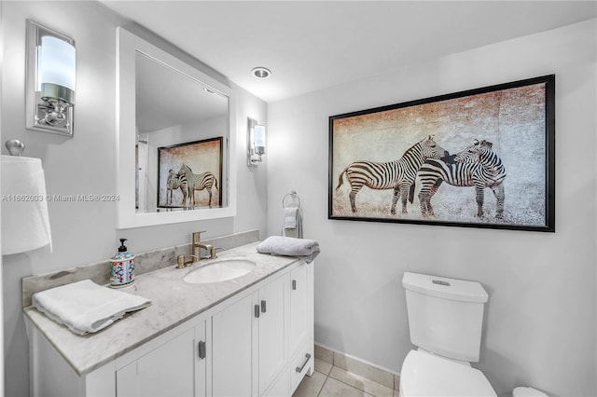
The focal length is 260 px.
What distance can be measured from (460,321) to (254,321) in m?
1.12

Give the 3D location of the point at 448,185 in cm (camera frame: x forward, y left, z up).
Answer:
(157, -92, 8)

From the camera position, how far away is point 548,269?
4.47 feet

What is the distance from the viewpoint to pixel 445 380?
4.03ft

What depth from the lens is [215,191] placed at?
70.4 inches

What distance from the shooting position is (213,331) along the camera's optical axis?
106 cm

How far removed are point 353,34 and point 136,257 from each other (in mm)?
1659

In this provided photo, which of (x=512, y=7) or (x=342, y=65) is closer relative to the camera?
(x=512, y=7)

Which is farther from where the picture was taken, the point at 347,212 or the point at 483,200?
the point at 347,212

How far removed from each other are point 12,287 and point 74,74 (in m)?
0.85

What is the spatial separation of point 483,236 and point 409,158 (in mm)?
626

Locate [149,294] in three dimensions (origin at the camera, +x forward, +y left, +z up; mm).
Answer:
(1111, 647, -416)

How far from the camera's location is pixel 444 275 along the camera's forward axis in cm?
160

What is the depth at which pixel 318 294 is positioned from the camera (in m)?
2.08

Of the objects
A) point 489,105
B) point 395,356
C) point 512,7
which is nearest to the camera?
point 512,7

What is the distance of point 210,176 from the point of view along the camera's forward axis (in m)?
1.75

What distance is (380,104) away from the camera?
1813 mm

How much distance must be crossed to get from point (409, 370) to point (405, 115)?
1490mm

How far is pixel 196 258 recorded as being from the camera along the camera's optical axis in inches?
60.4

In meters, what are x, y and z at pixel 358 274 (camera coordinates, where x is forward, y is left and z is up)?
(1.89, -0.45, -0.56)

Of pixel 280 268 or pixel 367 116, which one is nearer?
pixel 280 268

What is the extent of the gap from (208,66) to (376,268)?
1823 millimetres

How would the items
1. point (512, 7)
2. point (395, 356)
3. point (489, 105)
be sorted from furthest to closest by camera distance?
point (395, 356)
point (489, 105)
point (512, 7)
